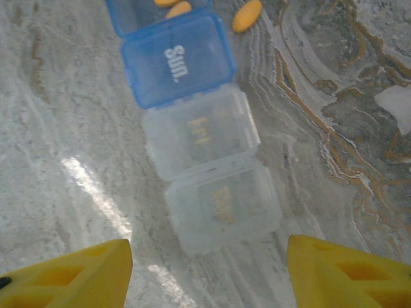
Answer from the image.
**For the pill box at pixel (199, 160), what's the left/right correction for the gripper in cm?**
left 0.4 cm

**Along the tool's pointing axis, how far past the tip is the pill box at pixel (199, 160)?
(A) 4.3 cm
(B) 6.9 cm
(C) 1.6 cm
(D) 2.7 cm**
C

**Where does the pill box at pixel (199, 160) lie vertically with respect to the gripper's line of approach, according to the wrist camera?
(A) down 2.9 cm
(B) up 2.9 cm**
B

